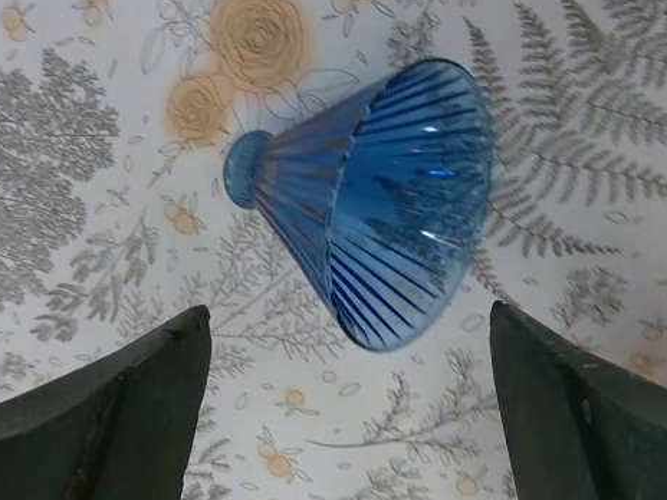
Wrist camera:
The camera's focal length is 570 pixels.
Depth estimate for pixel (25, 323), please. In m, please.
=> Measured from the camera, pixel (25, 323) is 0.312 metres away.
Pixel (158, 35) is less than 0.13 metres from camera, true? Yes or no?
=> no
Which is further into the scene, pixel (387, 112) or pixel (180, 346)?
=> Given pixel (387, 112) and pixel (180, 346), the farther one from the lens is pixel (387, 112).
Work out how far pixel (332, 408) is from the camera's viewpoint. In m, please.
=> The photo places pixel (332, 408) at a depth of 0.267 metres.
